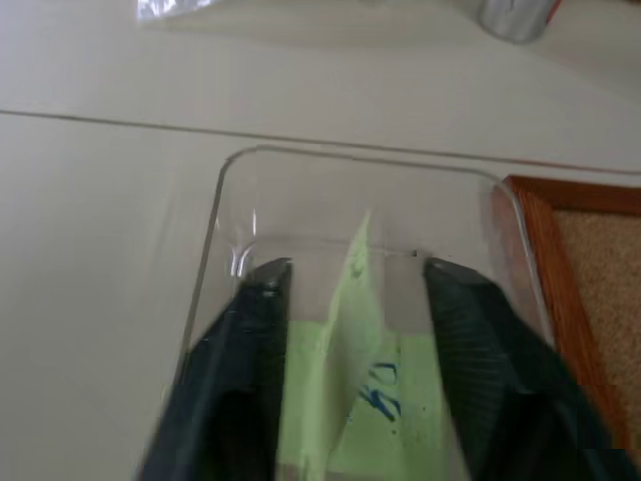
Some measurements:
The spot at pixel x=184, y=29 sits 0.259 meters from the camera.
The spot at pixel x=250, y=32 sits 0.262 meters from the camera.
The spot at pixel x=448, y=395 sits 0.080 meters from the camera.
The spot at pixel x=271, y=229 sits 0.178 meters from the camera.
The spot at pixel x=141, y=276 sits 0.164 meters from the camera.
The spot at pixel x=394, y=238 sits 0.180 meters from the camera.
